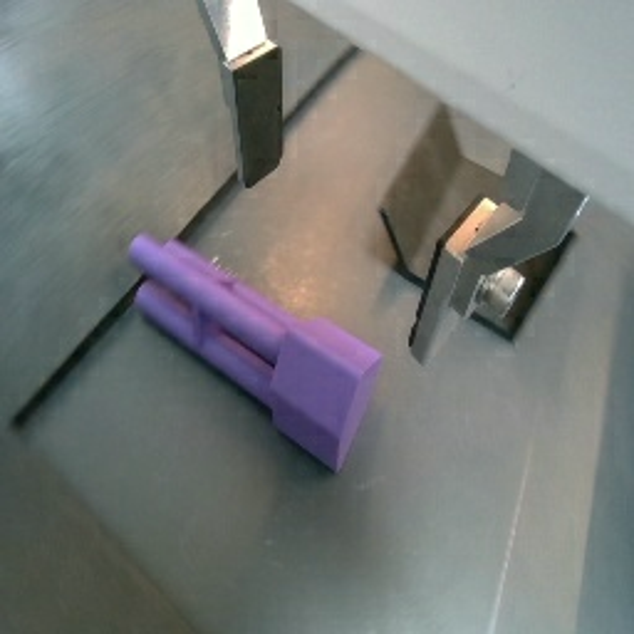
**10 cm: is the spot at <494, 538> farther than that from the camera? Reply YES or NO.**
YES

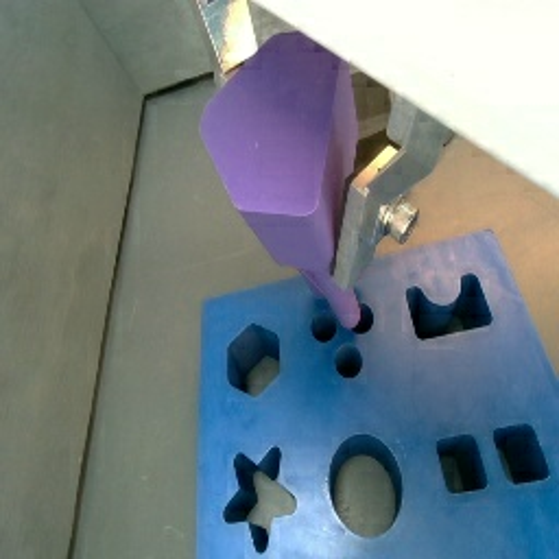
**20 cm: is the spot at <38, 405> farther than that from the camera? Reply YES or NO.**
YES

